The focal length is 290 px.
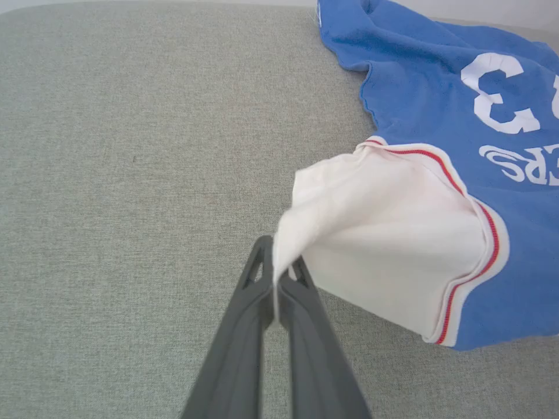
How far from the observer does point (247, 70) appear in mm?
276

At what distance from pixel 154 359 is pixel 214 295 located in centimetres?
5.0

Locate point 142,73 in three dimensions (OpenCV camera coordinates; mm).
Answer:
(-130, -129, 271)

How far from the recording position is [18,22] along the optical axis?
327 mm

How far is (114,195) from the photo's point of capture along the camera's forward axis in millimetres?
211

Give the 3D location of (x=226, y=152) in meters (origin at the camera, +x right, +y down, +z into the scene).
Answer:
(-0.042, -0.045, 0.227)

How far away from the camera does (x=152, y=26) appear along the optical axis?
0.313m

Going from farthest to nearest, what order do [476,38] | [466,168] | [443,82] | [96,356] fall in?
[476,38], [443,82], [466,168], [96,356]

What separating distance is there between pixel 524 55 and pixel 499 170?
18.8 cm

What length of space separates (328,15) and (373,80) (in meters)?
0.103

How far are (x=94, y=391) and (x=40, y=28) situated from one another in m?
0.386

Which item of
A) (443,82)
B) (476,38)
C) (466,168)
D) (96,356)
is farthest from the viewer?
(476,38)

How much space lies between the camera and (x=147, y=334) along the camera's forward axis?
178 mm

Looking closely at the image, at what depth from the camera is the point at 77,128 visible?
239mm

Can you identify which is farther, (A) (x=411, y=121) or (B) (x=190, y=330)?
(A) (x=411, y=121)

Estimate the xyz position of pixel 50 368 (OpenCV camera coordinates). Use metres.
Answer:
(-0.136, 0.095, 0.171)

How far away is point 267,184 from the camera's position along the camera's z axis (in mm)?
215

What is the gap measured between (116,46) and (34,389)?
30.3 cm

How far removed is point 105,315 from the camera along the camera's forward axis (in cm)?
18.1

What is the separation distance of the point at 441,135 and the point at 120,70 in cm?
29.7

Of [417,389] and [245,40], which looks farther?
[245,40]

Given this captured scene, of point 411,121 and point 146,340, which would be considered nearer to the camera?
point 146,340

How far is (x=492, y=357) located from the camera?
185 millimetres
